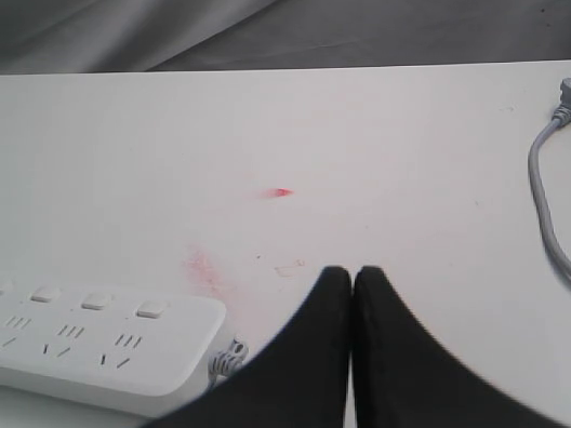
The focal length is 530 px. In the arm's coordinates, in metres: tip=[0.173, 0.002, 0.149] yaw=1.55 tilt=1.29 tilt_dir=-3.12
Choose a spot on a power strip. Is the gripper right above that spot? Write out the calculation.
Power strip: pixel (106, 346)
Spot straight below the gripper: below the picture
Gap right in the picture ≈ -0.160 m
Gap up in the picture ≈ 0.119 m
Picture right, in the arm's axes = (cos(yaw), sin(yaw)) = (cos(1.55), sin(1.55)) = (0.021, 1.000)
Picture up, in the arm's axes = (-sin(yaw), cos(yaw)) = (-1.000, 0.021)
Move = gap right · picture right + gap up · picture up = -0.160 · (0.021, 1.000) + 0.119 · (-1.000, 0.021) = (-0.122, -0.158) m
New position = tip + move = (0.173, 0.002) + (-0.122, -0.158) = (0.051, -0.156) m
Length of the move = √((-0.122)² + (-0.158)²) = 0.200 m
Lined up (within 0.02 m)? 0.200 ≥ 0.02, so no
